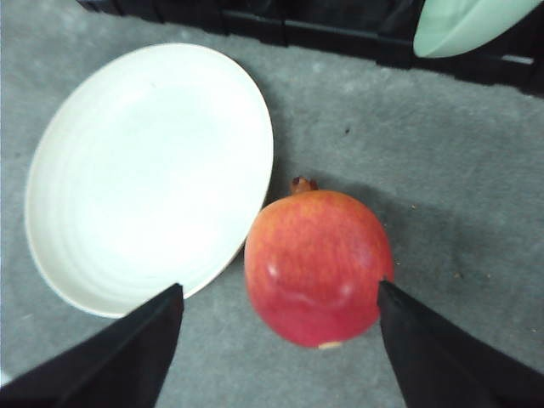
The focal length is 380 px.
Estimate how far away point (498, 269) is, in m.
0.21
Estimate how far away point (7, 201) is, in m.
0.34
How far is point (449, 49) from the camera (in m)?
0.18
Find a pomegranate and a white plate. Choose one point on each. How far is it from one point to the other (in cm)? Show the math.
Pomegranate: pixel (318, 258), depth ≈ 17.0 cm
White plate: pixel (151, 167), depth ≈ 30.0 cm
Offset in the image plane ≈ 12.8 cm
Depth offset = 30.0 - 17.0 = 13.0 cm
Straight-line distance = √(offset in the image plane² + depth offset²) = √(12.8² + 13.0²) = 18.2 cm
